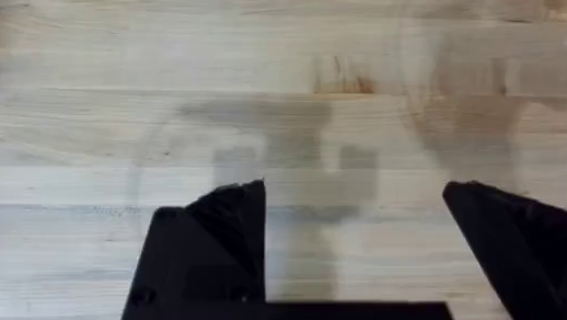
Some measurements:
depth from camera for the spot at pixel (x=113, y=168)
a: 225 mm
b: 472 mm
b
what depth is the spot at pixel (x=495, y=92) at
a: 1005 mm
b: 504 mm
b
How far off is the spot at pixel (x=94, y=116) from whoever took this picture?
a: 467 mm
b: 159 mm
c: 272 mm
a
